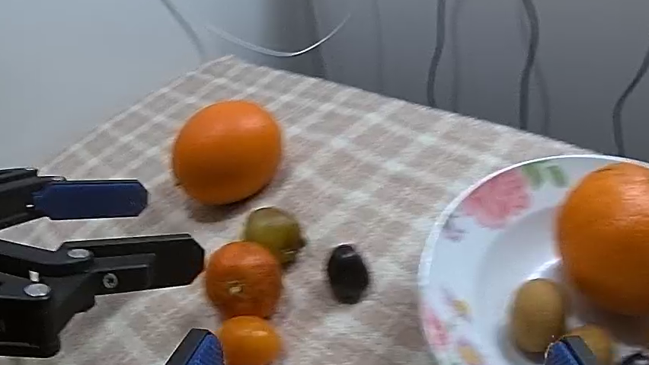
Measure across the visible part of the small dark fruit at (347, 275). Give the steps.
Real size ≈ 2.9 cm
Edges: (338, 246), (356, 301)
Size in the image = √((356 - 338)² + (301 - 246)²) = 58 px
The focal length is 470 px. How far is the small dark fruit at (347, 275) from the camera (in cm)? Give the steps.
Distance from the camera = focal length × real size / size in the image = 470 × 2.9 / 58 = 23.5 cm
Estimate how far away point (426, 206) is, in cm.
28.2
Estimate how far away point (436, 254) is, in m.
0.207
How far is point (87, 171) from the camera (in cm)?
35.7
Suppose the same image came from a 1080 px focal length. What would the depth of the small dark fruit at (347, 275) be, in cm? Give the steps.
Distance from the camera = focal length × real size / size in the image = 1080 × 2.9 / 58 = 54.0 cm
